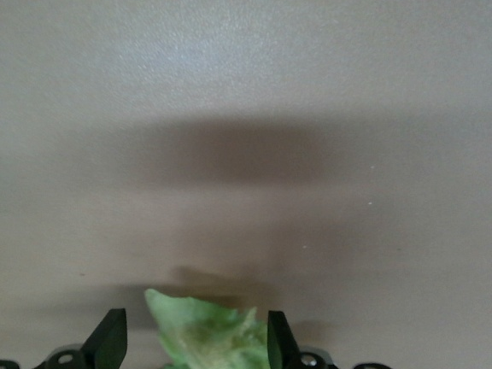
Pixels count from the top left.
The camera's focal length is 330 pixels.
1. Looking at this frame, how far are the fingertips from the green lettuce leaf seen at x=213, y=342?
0.6 in
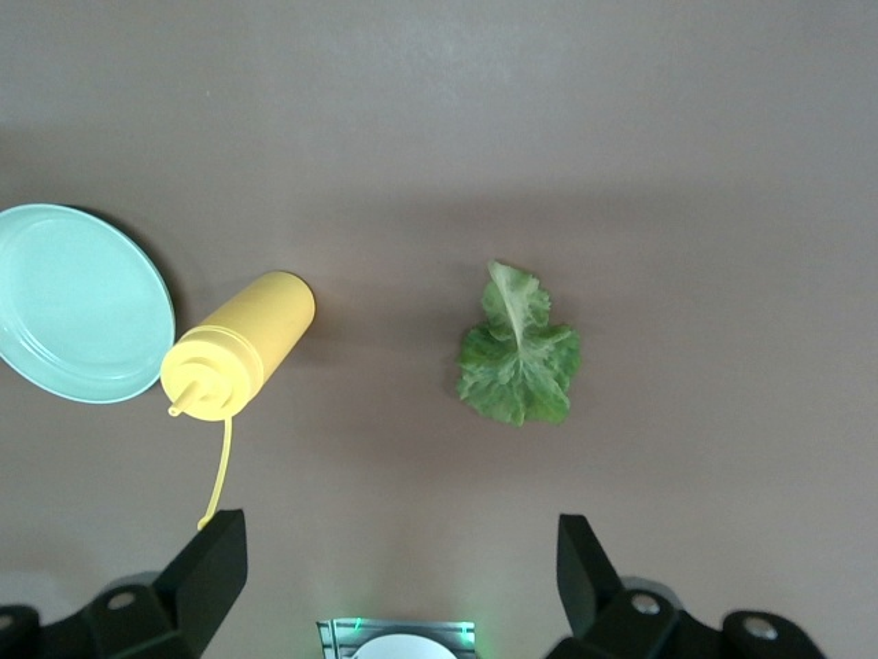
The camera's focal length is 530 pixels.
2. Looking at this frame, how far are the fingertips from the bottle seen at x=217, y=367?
9.2 in
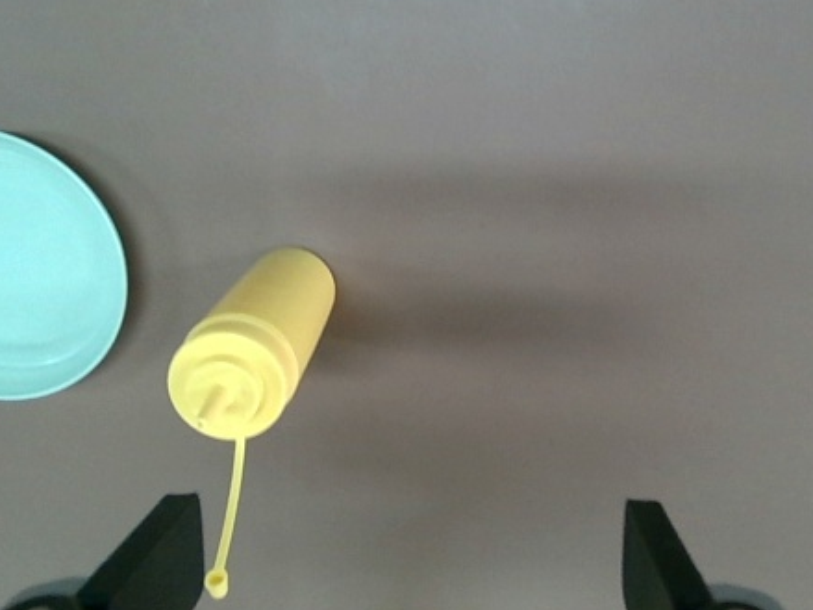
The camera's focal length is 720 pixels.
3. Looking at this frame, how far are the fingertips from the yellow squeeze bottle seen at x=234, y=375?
8.9 in
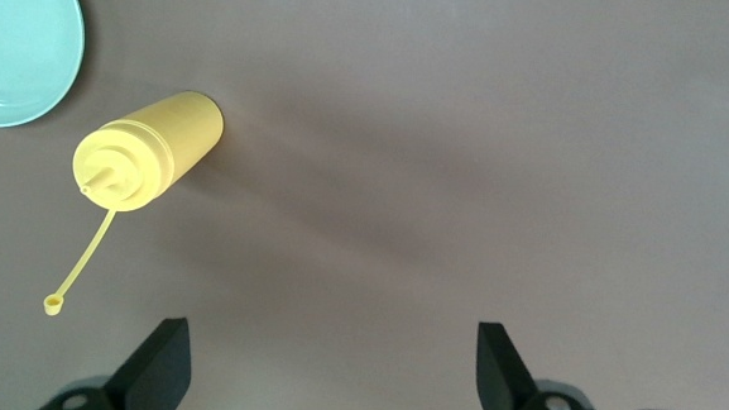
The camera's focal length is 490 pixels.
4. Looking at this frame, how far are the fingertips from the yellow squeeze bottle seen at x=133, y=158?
9.4 in
